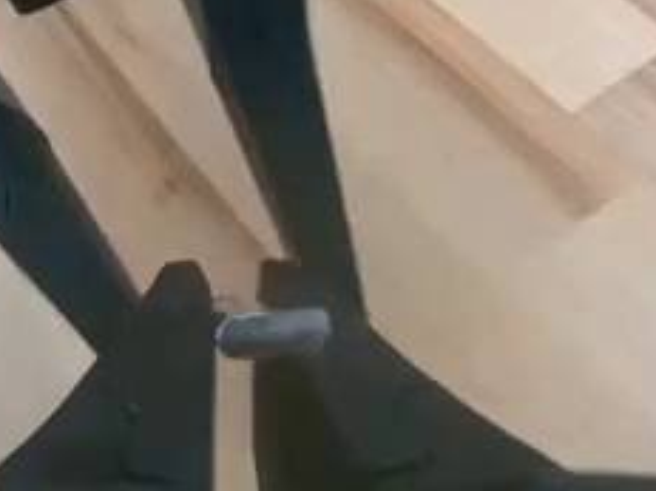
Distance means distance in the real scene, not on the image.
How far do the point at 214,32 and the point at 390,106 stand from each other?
153 mm

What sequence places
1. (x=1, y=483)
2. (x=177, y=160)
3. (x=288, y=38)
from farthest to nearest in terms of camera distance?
1. (x=177, y=160)
2. (x=288, y=38)
3. (x=1, y=483)

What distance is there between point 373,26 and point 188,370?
232mm

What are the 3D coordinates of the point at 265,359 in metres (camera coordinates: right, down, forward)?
(-0.006, 0.010, 0.087)

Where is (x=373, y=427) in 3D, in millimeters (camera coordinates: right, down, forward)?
(3, 13, 71)

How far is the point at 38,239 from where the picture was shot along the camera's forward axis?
13.8 centimetres

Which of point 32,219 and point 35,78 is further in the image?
point 35,78

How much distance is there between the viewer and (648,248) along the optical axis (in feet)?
0.84

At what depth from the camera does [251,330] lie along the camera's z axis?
0.293 ft

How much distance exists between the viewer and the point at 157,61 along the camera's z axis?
29.0cm

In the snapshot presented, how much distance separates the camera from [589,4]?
294 millimetres

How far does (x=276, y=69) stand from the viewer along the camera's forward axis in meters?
0.13

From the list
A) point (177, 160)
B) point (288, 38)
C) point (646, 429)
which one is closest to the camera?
point (288, 38)

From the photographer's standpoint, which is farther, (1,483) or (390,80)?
(390,80)

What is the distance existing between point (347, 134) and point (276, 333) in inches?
7.54

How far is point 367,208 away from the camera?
0.863 ft

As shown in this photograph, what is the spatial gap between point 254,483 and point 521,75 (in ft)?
0.46

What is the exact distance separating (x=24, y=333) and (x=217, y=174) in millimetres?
72

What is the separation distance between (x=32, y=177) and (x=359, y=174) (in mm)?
144

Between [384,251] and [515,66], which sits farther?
[515,66]

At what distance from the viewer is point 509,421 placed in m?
0.24

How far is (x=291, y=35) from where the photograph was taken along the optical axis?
0.13 metres

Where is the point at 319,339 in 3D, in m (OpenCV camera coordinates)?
(-0.001, 0.008, 0.087)
